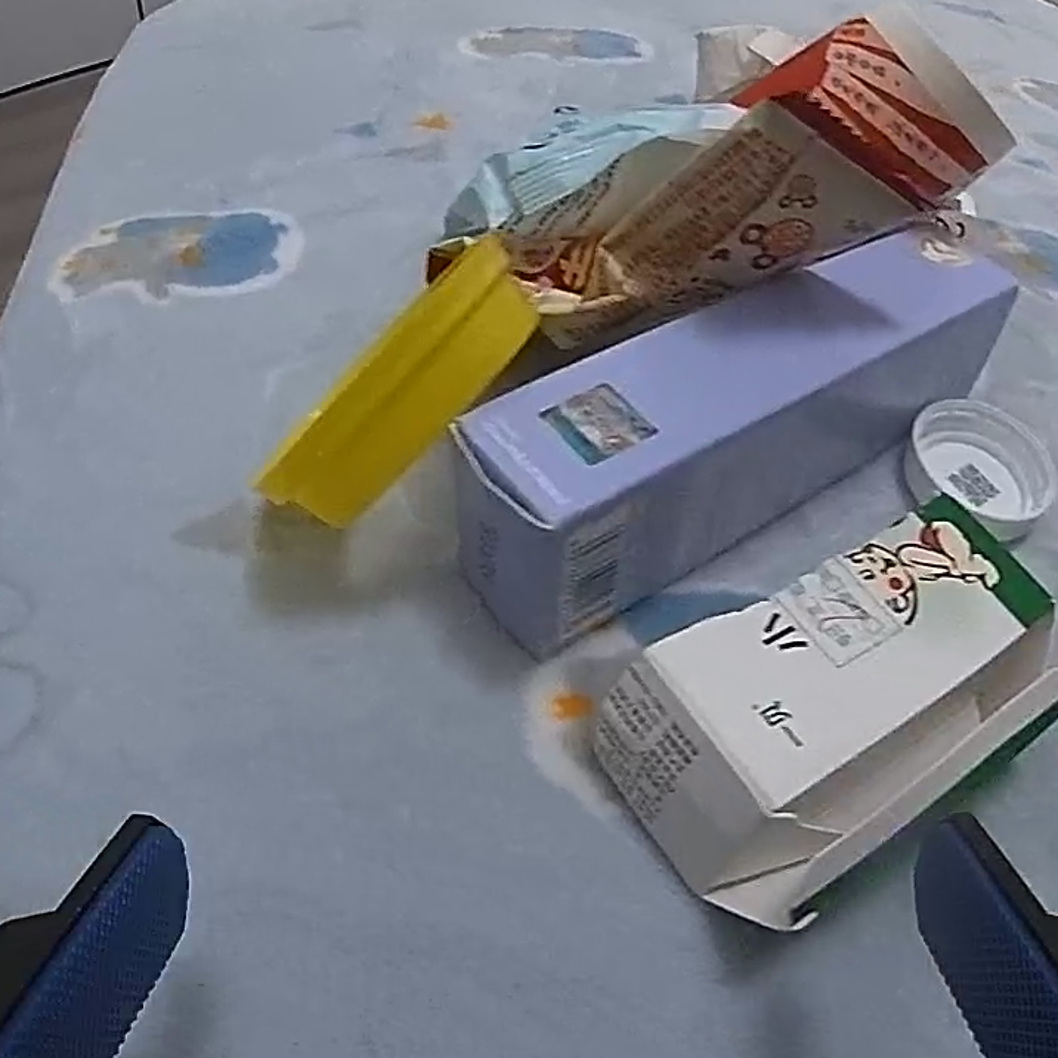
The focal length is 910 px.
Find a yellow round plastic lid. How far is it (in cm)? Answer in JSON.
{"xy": [396, 401], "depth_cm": 15.6}
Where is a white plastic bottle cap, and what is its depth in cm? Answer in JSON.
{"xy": [980, 467], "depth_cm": 22.0}
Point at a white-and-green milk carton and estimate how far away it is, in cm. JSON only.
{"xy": [828, 708], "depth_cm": 14.7}
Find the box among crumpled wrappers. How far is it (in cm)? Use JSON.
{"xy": [806, 170], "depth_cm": 15.7}
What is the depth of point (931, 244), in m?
0.207
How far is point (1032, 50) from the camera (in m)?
0.449
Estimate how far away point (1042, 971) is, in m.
0.076
